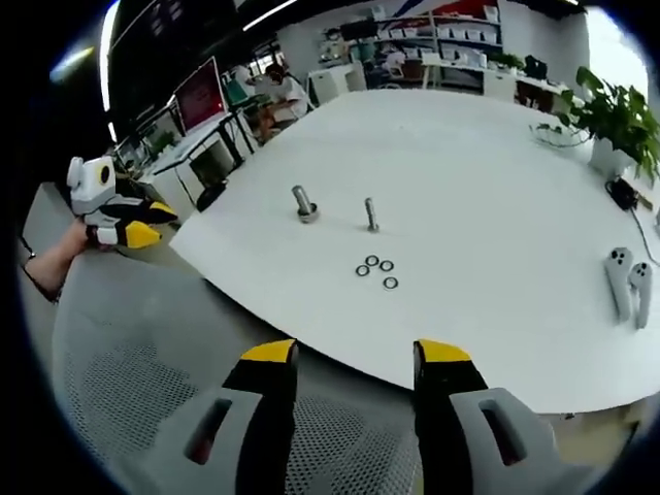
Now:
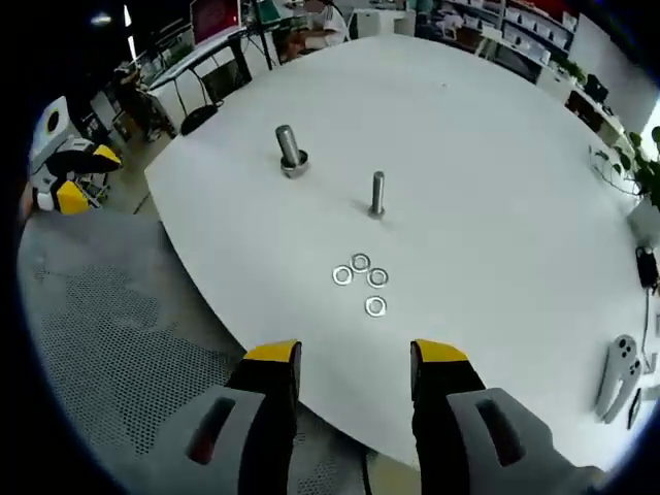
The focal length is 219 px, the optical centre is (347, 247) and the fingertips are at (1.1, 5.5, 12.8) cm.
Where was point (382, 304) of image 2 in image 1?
[394, 281]
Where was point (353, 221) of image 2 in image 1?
[360, 238]
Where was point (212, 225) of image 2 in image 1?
[254, 267]
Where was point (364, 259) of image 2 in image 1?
[374, 258]
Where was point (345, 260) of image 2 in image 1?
[361, 262]
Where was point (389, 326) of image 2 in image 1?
[403, 295]
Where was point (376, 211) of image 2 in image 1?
[373, 228]
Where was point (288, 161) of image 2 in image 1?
[303, 211]
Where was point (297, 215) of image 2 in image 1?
[319, 244]
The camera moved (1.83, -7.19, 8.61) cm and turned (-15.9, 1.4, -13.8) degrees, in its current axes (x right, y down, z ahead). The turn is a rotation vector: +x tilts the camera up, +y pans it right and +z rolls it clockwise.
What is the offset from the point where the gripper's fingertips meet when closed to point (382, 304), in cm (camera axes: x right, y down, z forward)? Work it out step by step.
Match in image 1: (394, 281)
Lens distortion: small
Without the rotation = (394, 281) rotated by (15.9, -1.4, 13.8) degrees = (386, 230)
Parallax in y = 230 - 304 = -74 px
Pixels from centre = 230 - 247 = -17 px
Depth = (focal length · move down - pixels from centre · move ahead) / parallax = (219 · (-7.19) - (-17) · 8.61) / (-74) = (-1574.61 - (-146.37)) / (-74) = -1428.24 / (-74) = 19.3 cm
Right of the camera ≈ 3.2 cm
Down from the camera ≈ 5.2 cm
Offset = (right, down, depth) - fingertips = (3.2, 5.2, 19.3) - (1.1, 5.5, 12.8) = (2.1, -0.3, 6.5) cm
Between the fingers? no
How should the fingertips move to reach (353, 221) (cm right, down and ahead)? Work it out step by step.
Match in image 1: (360, 238)
Lens distortion: small
Without the rotation = (360, 238) rotated by (15.9, -1.4, 13.8) degrees = (365, 178)
Parallax in y = 178 - 221 = -43 px
Pixels from centre = 178 - 247 = -69 px
Depth = (focal length · move down - pixels from centre · move ahead) / parallax = (219 · (-7.19) - (-69) · 8.61) / (-43) = (-1574.61 - (-594.09)) / (-43) = -980.52 / (-43) = 22.8 cm
Right of the camera = (x - centre x) · depth / focal length = (353 - 347) · 22.8 / 219 = 0.6 cm
Down from the camera = (y - centre y) · depth / focal length = (221 - 247) · 22.8 / 219 = -2.7 cm
Offset = (right, down, depth) - fingertips = (0.6, -2.7, 22.8) - (1.1, 5.5, 12.8) = (-0.5, -8.2, 10.0) cm
Between the fingers? no
